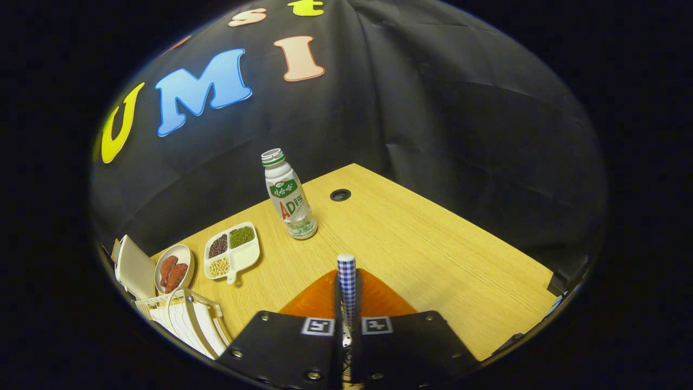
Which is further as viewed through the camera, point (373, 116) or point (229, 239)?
point (373, 116)

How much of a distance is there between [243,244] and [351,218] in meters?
0.245

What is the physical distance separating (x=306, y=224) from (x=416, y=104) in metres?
0.644

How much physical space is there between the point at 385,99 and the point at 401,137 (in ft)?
0.691

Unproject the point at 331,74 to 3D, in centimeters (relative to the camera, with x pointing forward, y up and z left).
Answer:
(53.4, 59.2, 7.7)

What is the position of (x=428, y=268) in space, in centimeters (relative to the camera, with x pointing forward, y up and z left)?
(24.3, -12.1, -12.3)

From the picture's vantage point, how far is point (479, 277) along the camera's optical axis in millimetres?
202

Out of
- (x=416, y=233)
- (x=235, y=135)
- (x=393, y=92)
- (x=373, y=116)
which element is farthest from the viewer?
(x=373, y=116)

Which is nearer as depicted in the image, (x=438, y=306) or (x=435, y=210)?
(x=438, y=306)

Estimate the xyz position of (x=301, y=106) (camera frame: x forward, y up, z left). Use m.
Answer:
(0.548, 0.402, 0.182)

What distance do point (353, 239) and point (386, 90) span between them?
27.73 inches

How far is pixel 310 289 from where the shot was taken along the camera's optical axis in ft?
0.352

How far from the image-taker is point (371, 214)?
0.381 metres

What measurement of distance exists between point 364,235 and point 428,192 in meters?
0.548

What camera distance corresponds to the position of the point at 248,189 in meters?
0.556

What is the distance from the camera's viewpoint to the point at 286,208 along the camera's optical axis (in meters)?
0.281

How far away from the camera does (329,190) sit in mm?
494

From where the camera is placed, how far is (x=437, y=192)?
72.2 cm

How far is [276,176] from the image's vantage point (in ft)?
0.824

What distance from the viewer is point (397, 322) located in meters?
0.064

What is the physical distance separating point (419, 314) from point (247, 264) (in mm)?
326

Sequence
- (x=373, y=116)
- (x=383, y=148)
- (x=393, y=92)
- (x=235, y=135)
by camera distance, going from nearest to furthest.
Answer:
1. (x=235, y=135)
2. (x=393, y=92)
3. (x=373, y=116)
4. (x=383, y=148)
